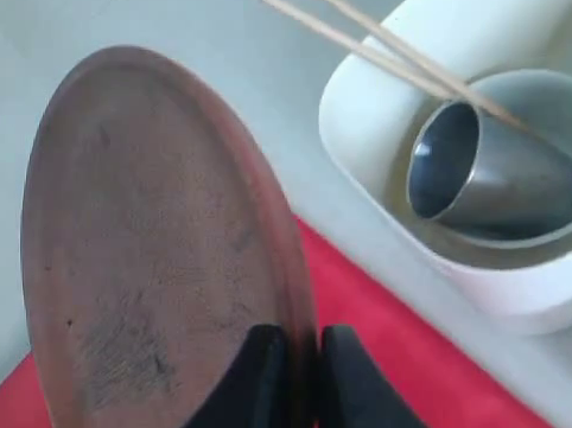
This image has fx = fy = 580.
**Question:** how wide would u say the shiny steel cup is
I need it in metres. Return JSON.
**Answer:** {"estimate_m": 0.064}

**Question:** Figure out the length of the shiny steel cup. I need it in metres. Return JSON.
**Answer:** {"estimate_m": 0.106}

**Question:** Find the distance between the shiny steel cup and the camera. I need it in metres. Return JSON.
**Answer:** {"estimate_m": 0.334}

